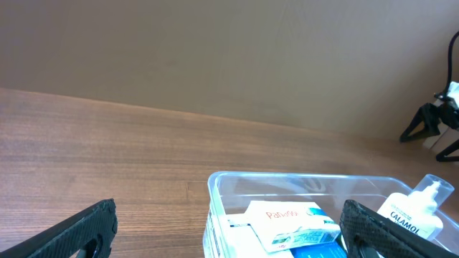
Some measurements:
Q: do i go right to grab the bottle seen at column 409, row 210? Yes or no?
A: Yes.
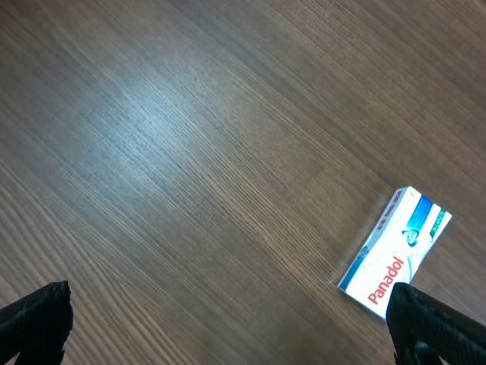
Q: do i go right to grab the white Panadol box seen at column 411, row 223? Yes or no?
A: Yes.
